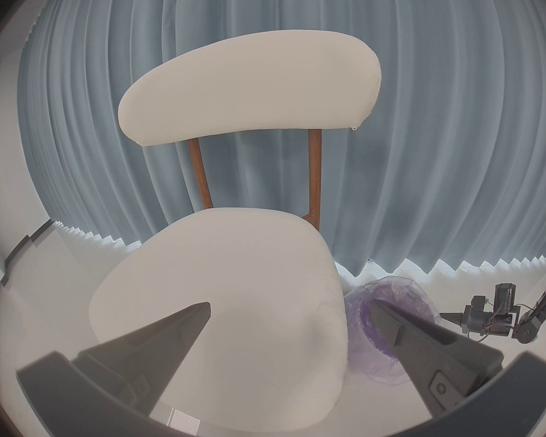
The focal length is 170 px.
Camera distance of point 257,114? 26.3 cm
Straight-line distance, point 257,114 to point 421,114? 47.0 cm
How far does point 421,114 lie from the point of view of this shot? 33.8 cm
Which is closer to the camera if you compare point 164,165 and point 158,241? point 158,241
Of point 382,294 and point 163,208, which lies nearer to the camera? point 382,294
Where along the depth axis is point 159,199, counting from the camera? 62.0 cm
